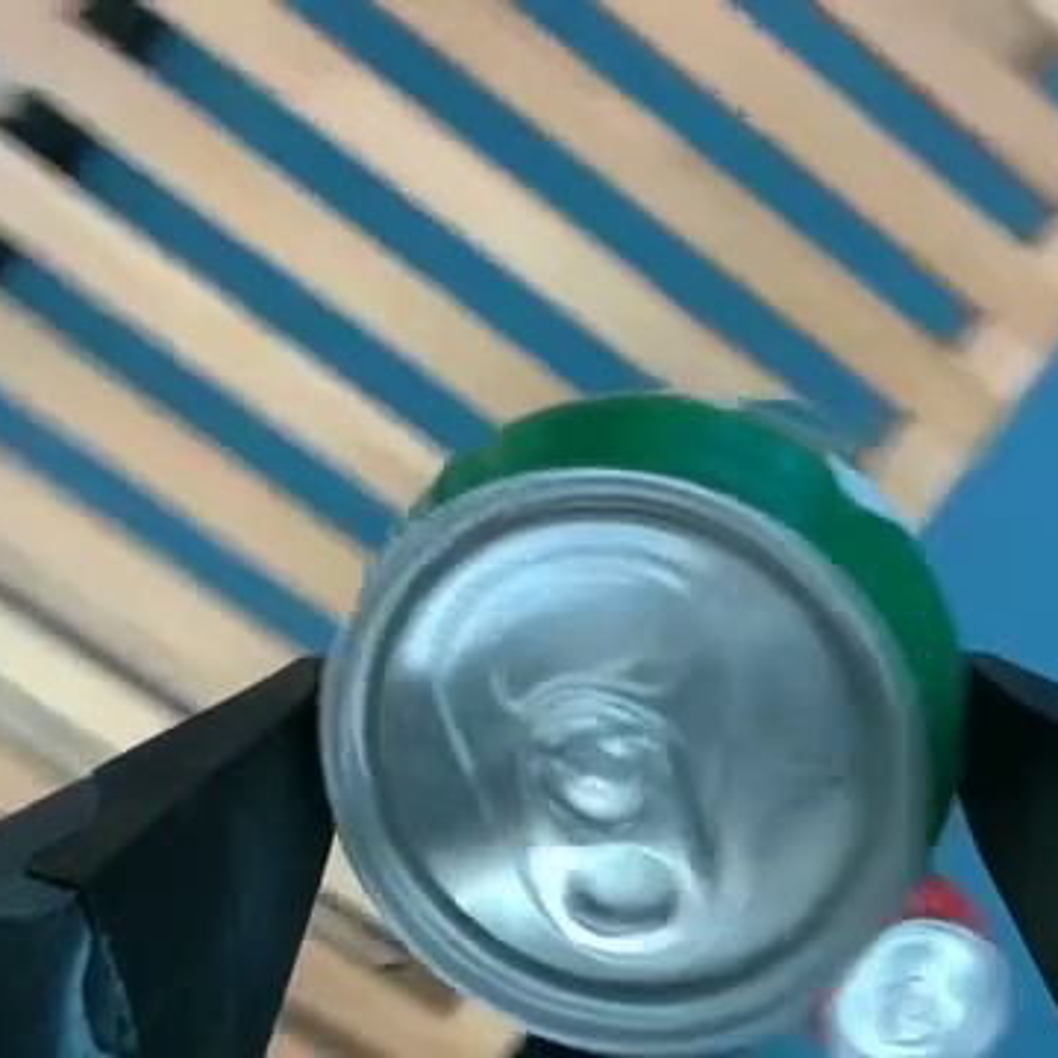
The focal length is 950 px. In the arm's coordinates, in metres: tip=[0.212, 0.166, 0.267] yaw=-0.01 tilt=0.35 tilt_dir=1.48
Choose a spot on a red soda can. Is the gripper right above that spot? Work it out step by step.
Red soda can: pixel (918, 1003)
Where the gripper would land: (646, 704)
Error right in the picture ≈ 0.102 m
Error up in the picture ≈ -0.122 m
Picture right, in the arm's axes = (cos(yaw), sin(yaw)) = (cos(-0.01), sin(-0.01)) = (1.000, -0.010)
Picture up, in the arm's axes = (-sin(yaw), cos(yaw)) = (0.010, 1.000)
Move = error right × picture right + error up × picture up = 0.102 × (1.000, -0.010) + (-0.122) × (0.010, 1.000) = (0.101, -0.123) m
New position = tip + move = (0.212, 0.166) + (0.101, -0.123) = (0.313, 0.043) m
Length of the move = √(0.101² + (-0.123)²) = 0.159 m
Lined up (within 0.02 m)? 0.159 ≥ 0.02, so no
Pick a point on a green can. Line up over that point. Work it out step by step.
Green can: pixel (645, 680)
Where the gripper would land: (646, 704)
Error right in the picture ≈ -0.004 m
Error up in the picture ≈ 0.006 m
Picture right, in the arm's axes = (cos(yaw), sin(yaw)) = (cos(-0.01), sin(-0.01)) = (1.000, -0.010)
Picture up, in the arm's axes = (-sin(yaw), cos(yaw)) = (0.010, 1.000)
Move = error right × picture right + error up × picture up = -0.004 × (1.000, -0.010) + 0.006 × (0.010, 1.000) = (-0.004, 0.006) m
New position = tip + move = (0.212, 0.166) + (-0.004, 0.006) = (0.208, 0.172) m
Length of the move = √((-0.004)² + 0.006²) = 0.007 m
Already lined up (within 0.02 m)? 0.007 < 0.02, so yes
